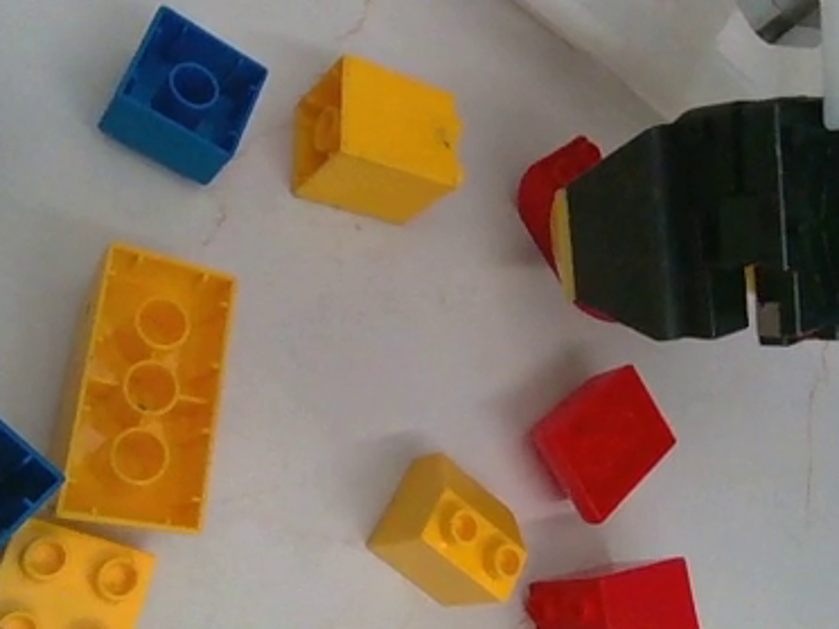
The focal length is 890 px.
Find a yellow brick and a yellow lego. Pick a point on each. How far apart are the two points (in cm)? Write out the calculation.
Yellow brick: at (447, 535), depth: about 22.6 cm
Yellow lego: at (377, 131), depth: about 24.8 cm
Offset across the image: about 11.0 cm
Depth offset = 24.8 - 22.6 = 2.2 cm
Straight-line distance = sqrt(offset across the image^2 + depth offset^2) = sqrt(11.0^2 + 2.2^2) = 11.2 cm
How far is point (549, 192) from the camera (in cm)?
30.0
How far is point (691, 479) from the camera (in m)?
0.33
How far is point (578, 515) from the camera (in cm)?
29.4
